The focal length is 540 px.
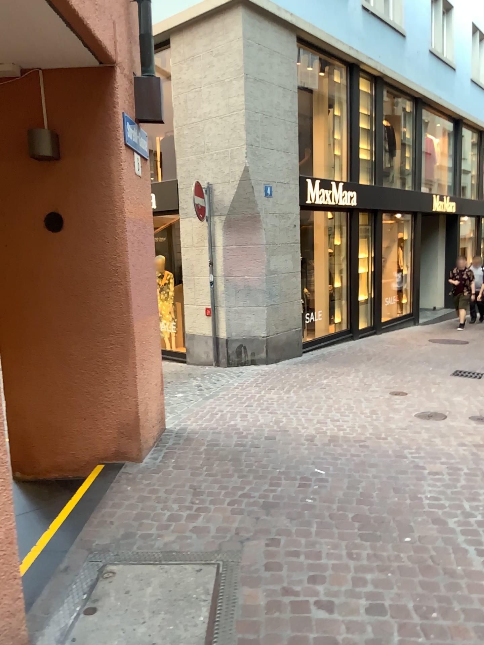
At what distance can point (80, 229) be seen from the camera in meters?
3.65

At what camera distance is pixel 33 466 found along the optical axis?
3887 mm

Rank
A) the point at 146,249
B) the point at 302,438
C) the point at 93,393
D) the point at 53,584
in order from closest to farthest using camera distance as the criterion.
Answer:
the point at 53,584 < the point at 93,393 < the point at 146,249 < the point at 302,438

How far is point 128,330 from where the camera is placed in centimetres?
389

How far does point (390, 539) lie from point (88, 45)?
10.4 ft

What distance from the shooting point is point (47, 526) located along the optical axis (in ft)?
9.14

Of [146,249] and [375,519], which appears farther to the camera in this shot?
[146,249]

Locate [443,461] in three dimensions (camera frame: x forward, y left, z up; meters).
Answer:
(3.85, -1.46, -1.05)

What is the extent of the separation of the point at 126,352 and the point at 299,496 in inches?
62.0

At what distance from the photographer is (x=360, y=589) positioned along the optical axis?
7.58 ft

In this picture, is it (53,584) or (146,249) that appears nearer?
(53,584)

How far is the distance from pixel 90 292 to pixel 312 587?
236 centimetres

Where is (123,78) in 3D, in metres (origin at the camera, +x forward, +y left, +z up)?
(3.78, 0.83, 1.67)

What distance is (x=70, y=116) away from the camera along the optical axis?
3561 millimetres

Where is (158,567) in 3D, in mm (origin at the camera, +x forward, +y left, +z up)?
(2508, 385, -1179)

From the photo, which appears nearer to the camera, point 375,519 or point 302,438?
point 375,519

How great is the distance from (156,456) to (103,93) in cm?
258

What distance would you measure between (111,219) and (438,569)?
112 inches

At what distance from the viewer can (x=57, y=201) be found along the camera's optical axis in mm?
3641

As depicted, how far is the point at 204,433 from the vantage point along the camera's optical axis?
4.59 metres

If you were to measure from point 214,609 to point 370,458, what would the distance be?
2.02m

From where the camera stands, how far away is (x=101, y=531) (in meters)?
2.83

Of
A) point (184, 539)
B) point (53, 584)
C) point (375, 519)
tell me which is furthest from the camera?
point (375, 519)
